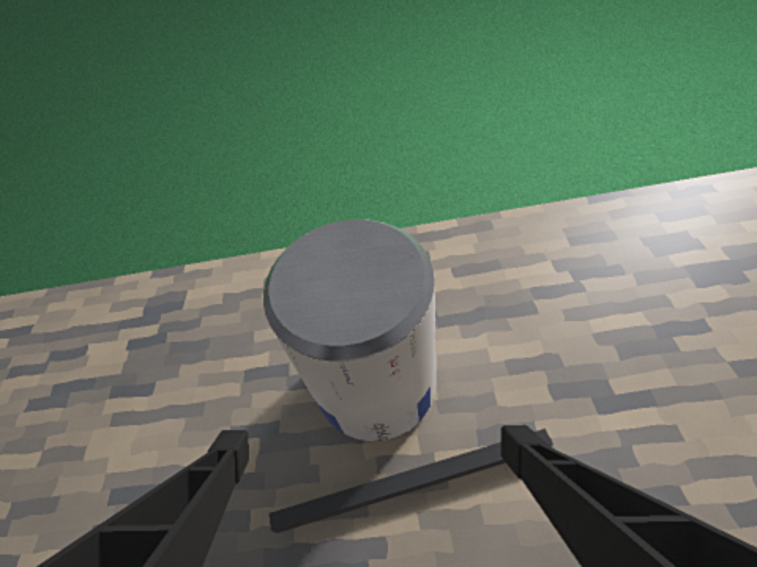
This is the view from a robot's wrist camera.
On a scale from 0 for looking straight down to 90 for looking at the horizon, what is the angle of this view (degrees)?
37 deg
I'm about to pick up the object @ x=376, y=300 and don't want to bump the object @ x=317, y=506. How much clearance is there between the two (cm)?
2.0 centimetres
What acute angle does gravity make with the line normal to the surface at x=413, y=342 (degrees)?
90 deg
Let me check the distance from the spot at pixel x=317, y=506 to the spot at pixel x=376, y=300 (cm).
12.3 centimetres
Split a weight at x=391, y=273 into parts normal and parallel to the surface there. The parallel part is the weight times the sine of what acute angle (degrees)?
0 deg
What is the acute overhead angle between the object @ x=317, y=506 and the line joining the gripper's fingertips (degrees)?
13 deg
